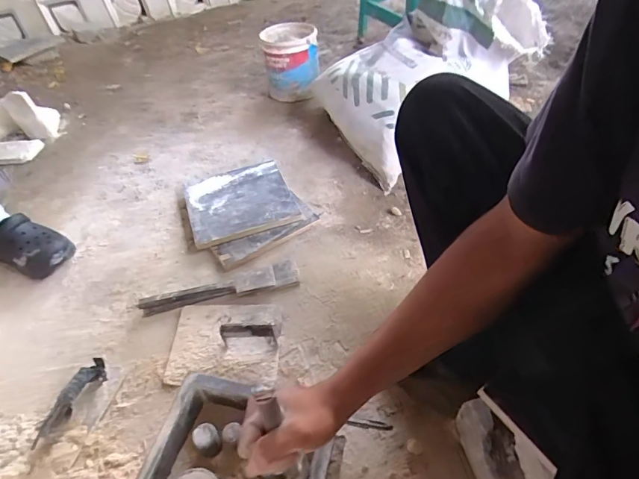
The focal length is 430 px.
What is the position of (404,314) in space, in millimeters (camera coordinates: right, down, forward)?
(86, 76, 443)

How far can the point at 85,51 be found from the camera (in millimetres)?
1847

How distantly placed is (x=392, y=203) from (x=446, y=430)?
531 mm

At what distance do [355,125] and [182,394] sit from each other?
764mm

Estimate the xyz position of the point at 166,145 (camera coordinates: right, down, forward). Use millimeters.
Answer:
(-454, -281, 1292)

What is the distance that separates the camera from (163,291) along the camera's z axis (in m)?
0.900

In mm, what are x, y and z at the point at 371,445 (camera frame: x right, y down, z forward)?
(81, 321, 676)

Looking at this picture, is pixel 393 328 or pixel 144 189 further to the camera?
pixel 144 189

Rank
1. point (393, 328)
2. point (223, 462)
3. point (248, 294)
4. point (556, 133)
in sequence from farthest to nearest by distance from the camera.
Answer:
point (248, 294) > point (223, 462) > point (393, 328) > point (556, 133)

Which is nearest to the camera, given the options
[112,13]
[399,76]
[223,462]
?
[223,462]

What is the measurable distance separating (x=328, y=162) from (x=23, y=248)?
729 mm

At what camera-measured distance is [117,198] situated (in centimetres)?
113.3

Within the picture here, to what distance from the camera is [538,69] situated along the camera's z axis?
1.405 m

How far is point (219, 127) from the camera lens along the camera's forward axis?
134.3 centimetres

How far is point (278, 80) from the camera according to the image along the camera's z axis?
4.494ft

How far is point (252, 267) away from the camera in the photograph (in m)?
0.921

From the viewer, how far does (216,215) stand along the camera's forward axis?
1023 mm

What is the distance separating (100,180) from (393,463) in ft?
3.348

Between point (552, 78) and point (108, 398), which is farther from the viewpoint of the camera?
point (552, 78)

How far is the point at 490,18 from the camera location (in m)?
1.001

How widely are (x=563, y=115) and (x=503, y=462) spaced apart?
46.9 cm

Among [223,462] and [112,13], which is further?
[112,13]

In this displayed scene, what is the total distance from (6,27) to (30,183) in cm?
113.9
